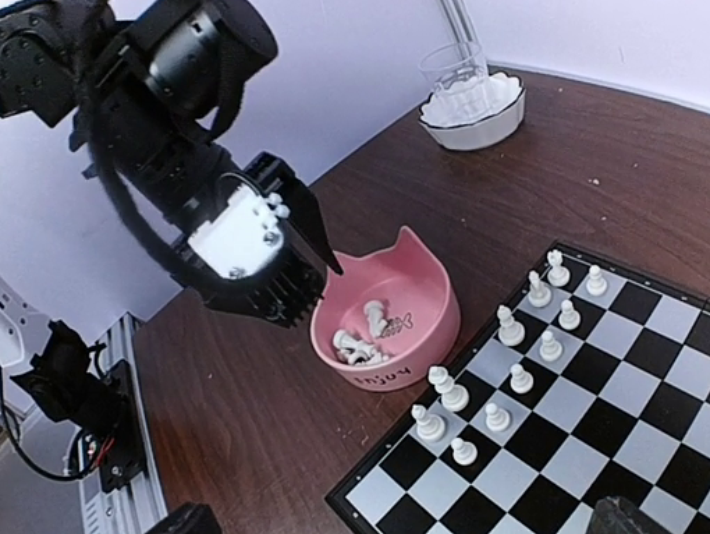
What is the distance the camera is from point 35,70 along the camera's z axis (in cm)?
20.3

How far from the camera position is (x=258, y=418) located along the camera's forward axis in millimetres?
419

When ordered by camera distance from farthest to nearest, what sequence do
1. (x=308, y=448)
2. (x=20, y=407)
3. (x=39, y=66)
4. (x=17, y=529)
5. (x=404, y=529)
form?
(x=20, y=407)
(x=17, y=529)
(x=308, y=448)
(x=404, y=529)
(x=39, y=66)

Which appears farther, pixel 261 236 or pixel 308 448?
pixel 308 448

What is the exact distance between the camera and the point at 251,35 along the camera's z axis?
0.744 ft

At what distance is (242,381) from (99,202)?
363 millimetres

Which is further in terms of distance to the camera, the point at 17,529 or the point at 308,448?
the point at 17,529

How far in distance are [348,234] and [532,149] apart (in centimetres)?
23.6

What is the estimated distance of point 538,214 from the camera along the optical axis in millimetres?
430

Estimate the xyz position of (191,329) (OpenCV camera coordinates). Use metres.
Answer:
(-0.208, 0.078, 0.574)

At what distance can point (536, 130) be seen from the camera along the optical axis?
52.8 cm

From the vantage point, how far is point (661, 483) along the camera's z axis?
21.0cm

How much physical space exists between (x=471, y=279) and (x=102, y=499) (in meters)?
0.462

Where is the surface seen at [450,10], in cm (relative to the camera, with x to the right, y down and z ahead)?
(15.4, -43.9, 71.6)

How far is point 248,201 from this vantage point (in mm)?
260

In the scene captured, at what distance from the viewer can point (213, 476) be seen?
1.299 ft

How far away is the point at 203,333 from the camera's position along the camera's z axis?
1.819 ft

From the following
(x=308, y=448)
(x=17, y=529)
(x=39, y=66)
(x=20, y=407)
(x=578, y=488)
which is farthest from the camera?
(x=20, y=407)

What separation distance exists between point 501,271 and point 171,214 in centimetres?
27.6

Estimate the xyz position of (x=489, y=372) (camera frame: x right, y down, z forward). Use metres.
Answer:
(0.095, 0.075, 0.322)

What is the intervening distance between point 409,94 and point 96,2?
604 mm

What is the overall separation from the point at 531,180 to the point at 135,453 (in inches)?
20.28
